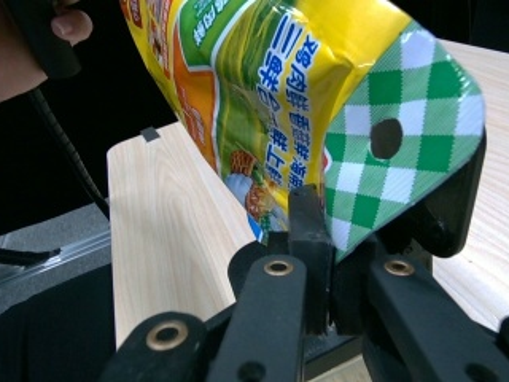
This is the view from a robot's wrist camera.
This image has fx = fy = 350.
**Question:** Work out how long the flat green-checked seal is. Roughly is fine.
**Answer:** 4 cm

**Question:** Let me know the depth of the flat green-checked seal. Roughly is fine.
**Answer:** 7 cm

